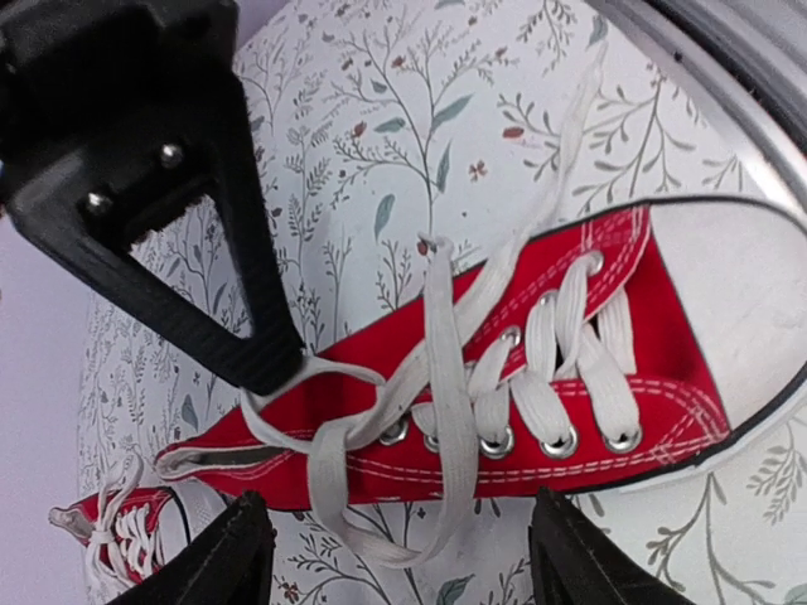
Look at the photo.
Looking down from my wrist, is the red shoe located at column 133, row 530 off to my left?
Yes
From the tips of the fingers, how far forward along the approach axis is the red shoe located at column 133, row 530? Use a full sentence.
The fingertips would draw even with the red shoe located at column 133, row 530 after a forward move of 6.3 cm.
